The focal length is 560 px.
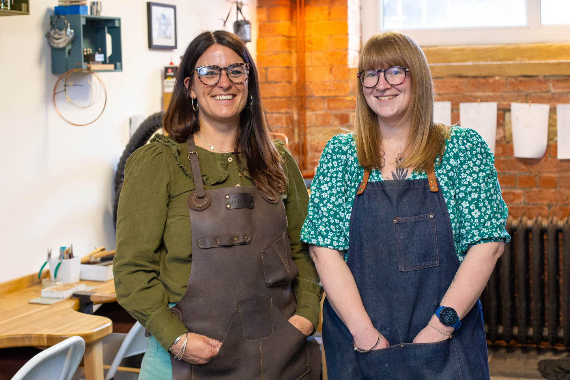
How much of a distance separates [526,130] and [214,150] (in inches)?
106

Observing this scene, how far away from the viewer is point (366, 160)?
1.57m

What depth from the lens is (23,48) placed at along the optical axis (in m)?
2.35

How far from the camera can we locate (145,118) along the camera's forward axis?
117 inches

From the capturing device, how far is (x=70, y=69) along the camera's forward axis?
247 cm

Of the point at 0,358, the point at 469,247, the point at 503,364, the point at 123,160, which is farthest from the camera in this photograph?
the point at 503,364

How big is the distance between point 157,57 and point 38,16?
2.58 ft

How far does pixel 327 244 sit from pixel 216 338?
40 centimetres

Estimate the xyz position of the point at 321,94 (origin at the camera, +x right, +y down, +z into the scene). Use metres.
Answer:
(0.25, -0.67, 3.90)

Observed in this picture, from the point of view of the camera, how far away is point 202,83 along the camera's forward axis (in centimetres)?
161

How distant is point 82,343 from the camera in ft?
5.86

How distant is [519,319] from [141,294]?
290 cm

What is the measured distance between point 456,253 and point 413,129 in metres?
0.36

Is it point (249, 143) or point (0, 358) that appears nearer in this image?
point (249, 143)

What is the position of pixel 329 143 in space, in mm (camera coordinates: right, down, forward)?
(132, -136, 1646)

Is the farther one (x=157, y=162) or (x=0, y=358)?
(x=0, y=358)

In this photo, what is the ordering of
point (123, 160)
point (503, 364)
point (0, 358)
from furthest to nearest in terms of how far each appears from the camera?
point (503, 364), point (123, 160), point (0, 358)

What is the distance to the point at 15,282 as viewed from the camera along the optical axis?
2.38 m

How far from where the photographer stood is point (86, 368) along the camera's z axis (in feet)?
6.71

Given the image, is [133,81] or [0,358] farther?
[133,81]

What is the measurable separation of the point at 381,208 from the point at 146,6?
2.06m

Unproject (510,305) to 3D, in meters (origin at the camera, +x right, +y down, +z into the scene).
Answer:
(1.45, 0.74, 3.61)

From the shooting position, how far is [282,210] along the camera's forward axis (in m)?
1.68
